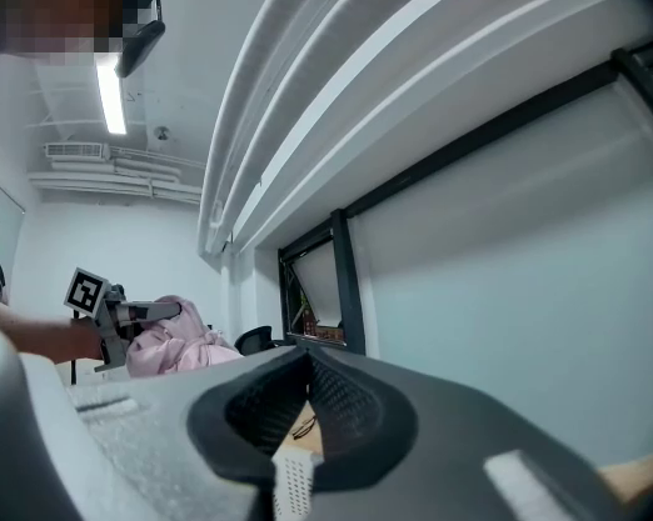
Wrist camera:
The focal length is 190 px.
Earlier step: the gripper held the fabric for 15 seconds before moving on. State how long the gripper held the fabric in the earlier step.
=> The gripper held the fabric for 15 seconds.
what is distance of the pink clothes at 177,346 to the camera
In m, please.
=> roughly 0.219 metres
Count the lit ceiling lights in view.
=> There is one lit ceiling light in view.
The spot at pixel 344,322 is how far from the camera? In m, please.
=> roughly 1.130 metres
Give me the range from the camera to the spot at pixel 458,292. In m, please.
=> roughly 0.754 metres
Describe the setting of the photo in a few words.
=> An indoor room with white walls
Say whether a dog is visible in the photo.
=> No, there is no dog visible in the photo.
